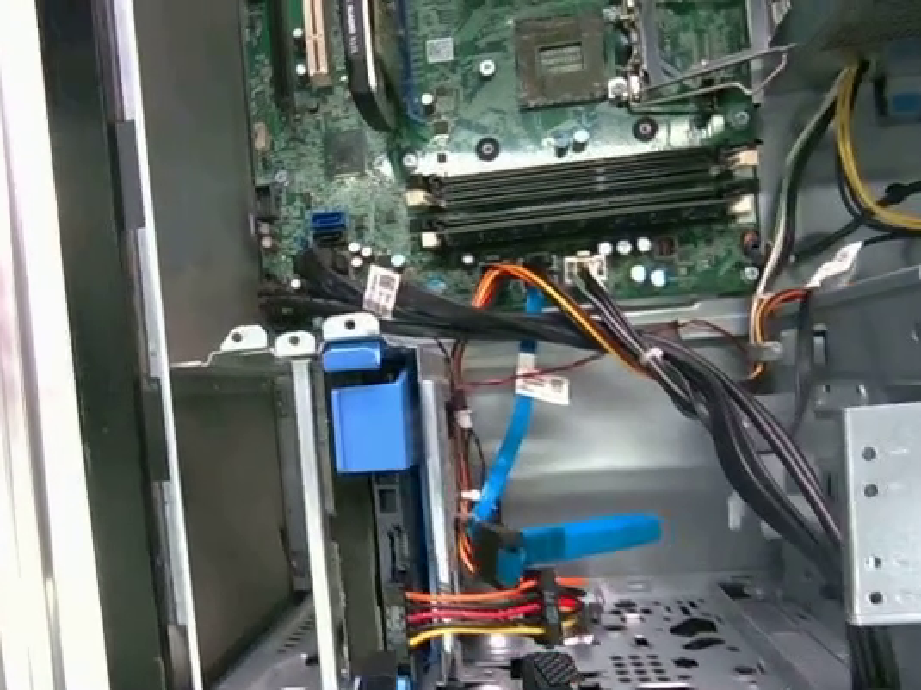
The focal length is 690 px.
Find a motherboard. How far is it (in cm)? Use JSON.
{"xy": [562, 104], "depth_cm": 33.2}
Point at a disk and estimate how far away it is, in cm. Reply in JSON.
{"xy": [374, 432], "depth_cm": 21.0}
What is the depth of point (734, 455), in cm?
23.8
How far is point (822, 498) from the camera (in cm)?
23.0
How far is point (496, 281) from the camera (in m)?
0.313
